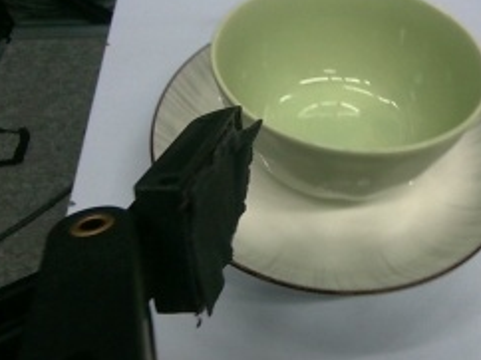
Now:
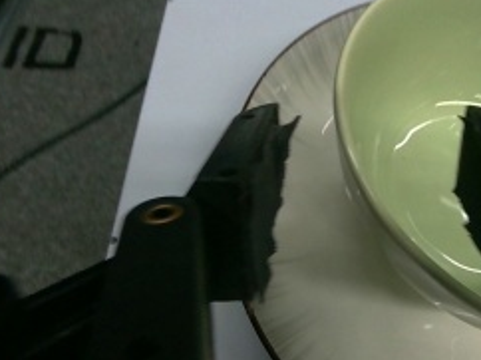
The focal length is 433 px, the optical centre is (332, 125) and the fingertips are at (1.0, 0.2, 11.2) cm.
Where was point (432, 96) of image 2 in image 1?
[292, 75]
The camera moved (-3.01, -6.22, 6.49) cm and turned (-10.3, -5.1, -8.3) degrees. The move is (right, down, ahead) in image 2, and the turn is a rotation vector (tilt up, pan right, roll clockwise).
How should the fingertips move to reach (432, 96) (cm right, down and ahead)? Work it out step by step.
In image 1: (292, 75)
Lens distortion: small
Without the rotation = (292, 75) rotated by (10.3, 5.1, 8.3) degrees = (344, -9)
Disparity in y = -9 - 96 = -105 px
Pixels from centre = -9 - 125 = -134 px
Depth = (focal length × move down - pixels from centre × move ahead) / disparity = (433 × (-6.22) - (-134) × 6.49) / (-105) = (-2693.26 - (-869.66)) / (-105) = -1823.6 / (-105) = 17.4 cm
Right of the camera = (x - centre x) × depth / focal length = (432 - 332) × 17.4 / 433 = 4.0 cm
Down from the camera = (y - centre y) × depth / focal length = (96 - 125) × 17.4 / 433 = -1.2 cm
From the fingertips = (right, down, depth) - fingertips = (4.0, -1.2, 17.4) - (1.0, 0.2, 11.2) = (3.0, -1.4, 6.2) cm
Between the fingers? no
